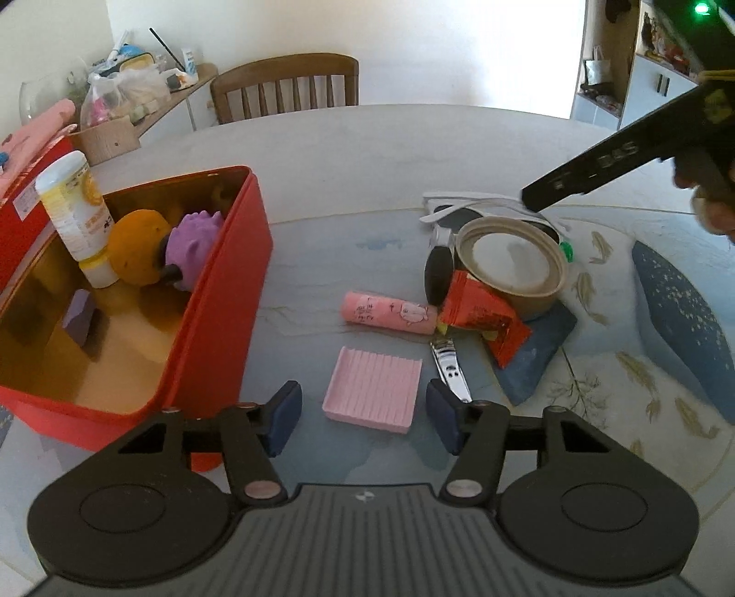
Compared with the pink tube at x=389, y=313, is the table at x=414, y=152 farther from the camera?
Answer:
yes
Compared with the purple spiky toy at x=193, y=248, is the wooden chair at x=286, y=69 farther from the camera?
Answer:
yes
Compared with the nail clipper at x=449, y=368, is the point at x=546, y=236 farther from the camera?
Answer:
yes
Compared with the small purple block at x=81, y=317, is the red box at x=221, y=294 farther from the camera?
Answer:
no
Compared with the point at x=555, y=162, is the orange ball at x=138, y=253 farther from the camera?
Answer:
no
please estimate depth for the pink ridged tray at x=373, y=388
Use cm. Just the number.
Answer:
16.4
